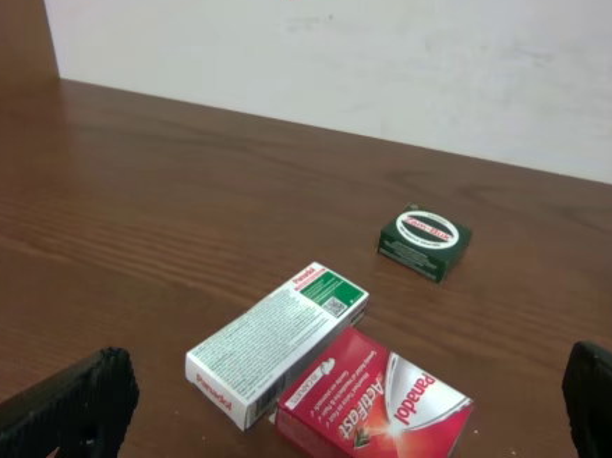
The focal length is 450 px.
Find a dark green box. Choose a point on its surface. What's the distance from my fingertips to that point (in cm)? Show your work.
Where the fingertips would meet: at (334, 368), depth ≈ 9.5 cm
Dark green box: at (424, 241), depth ≈ 38.3 cm
Ahead = object depth − fingertip depth = 38.3 − 9.5 = 28.8 cm
Right of the fingertips ≈ 7.3 cm
Down from the fingertips ≈ -0.6 cm
Total distance = √(ahead² + right² + down²) = √(28.8² + 7.3² + (-0.6)²) = 29.7 cm
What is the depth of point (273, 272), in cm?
36.8
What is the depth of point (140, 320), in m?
0.311
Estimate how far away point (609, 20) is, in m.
0.489
